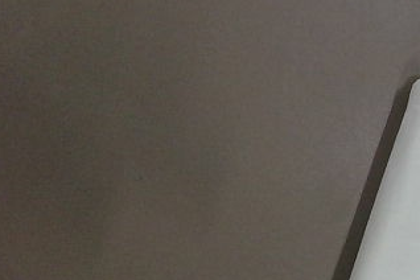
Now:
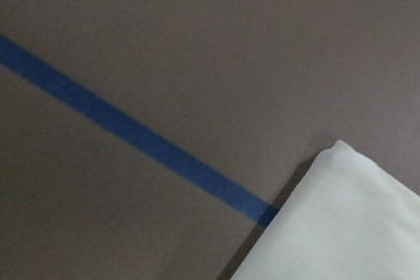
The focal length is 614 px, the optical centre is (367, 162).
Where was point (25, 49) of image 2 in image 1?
out of view
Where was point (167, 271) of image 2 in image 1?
out of view
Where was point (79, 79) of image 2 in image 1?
out of view
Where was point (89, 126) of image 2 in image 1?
out of view
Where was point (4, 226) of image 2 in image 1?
out of view
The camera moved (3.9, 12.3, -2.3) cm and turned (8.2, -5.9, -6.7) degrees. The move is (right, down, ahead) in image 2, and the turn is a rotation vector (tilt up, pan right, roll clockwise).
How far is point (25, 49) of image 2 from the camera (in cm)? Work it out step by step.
Same point in image 1: out of view, so can't triangulate
Estimated depth ~ 25.0 cm
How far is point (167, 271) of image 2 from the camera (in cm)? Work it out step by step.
Same point in image 1: out of view, so can't triangulate
Estimated depth ~ 24.6 cm
